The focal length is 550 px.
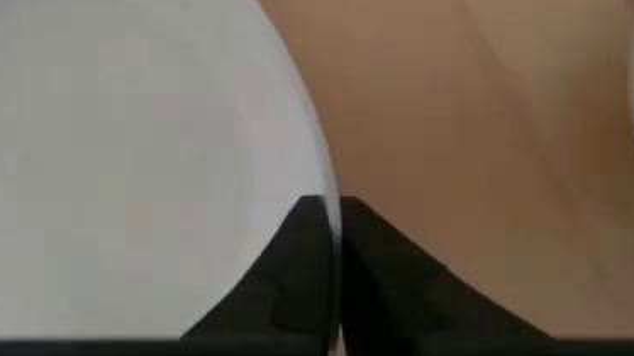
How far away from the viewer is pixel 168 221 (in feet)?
0.454

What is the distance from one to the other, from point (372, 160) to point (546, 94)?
72mm

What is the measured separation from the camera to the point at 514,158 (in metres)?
0.215

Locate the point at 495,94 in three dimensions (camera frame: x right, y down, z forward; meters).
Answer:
(0.069, -0.033, 0.213)

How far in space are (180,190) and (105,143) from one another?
0.022m

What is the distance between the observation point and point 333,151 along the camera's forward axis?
9.21 inches

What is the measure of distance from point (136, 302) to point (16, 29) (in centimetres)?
7.4

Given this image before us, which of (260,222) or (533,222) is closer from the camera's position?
(260,222)

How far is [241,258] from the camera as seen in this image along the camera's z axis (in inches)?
5.39

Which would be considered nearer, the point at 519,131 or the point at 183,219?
the point at 183,219

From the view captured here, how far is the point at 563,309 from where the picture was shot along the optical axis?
217 mm

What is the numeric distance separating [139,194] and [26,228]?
1.28 inches

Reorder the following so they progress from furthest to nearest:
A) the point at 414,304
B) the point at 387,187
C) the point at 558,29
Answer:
1. the point at 387,187
2. the point at 558,29
3. the point at 414,304

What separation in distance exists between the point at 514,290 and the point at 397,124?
7.9 cm

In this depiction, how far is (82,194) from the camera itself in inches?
5.46

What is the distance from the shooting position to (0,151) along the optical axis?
0.138 metres

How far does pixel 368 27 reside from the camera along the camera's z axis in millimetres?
223

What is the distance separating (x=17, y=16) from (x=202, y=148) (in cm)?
5.5

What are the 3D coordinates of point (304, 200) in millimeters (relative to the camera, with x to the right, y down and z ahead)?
(-2, 4, 100)

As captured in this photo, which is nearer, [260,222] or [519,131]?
[260,222]

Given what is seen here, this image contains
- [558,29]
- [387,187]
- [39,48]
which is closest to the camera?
[39,48]

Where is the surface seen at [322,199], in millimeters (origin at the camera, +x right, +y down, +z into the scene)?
(1, 4, 100)

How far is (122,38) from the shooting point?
4.97 inches
